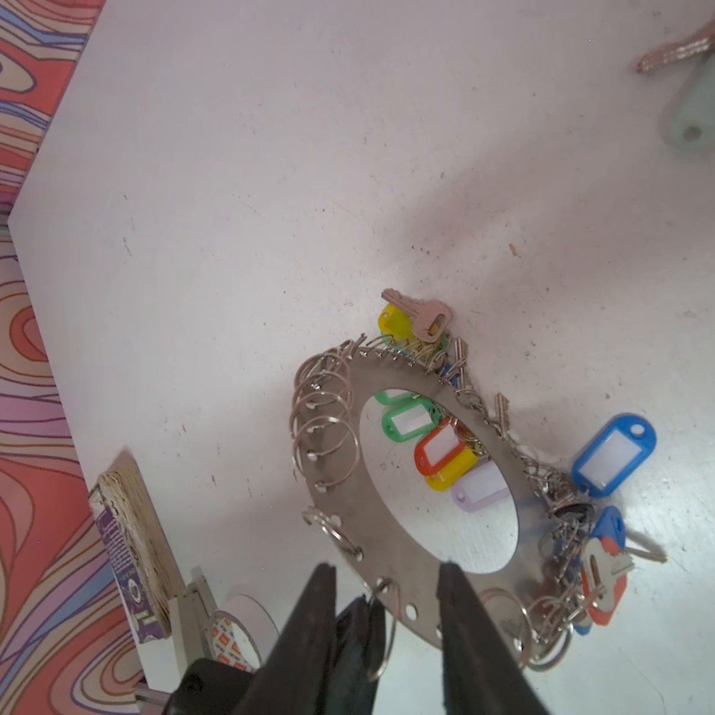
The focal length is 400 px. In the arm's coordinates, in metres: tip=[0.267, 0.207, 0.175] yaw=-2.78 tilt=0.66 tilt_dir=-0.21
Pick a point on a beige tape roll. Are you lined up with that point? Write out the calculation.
Beige tape roll: pixel (243, 612)
Going straight down, the gripper lands at: (543, 419)
Offset right in the picture ≈ -0.272 m
Offset up in the picture ≈ -0.227 m
Picture right, in the arm's axes = (cos(yaw), sin(yaw)) = (cos(-2.78), sin(-2.78)) = (-0.935, -0.354)
Picture up, in the arm's axes = (-sin(yaw), cos(yaw)) = (0.354, -0.935)
Move = offset right × picture right + offset up × picture up = -0.272 × (-0.935, -0.354) + (-0.227) × (0.354, -0.935) = (0.174, 0.309) m
New position = tip + move = (0.267, 0.207) + (0.174, 0.309) = (0.441, 0.516) m
Distance to move = √(0.174² + 0.309²) = 0.355 m
Lined up (within 0.02 m)? 0.355 ≥ 0.02, so no
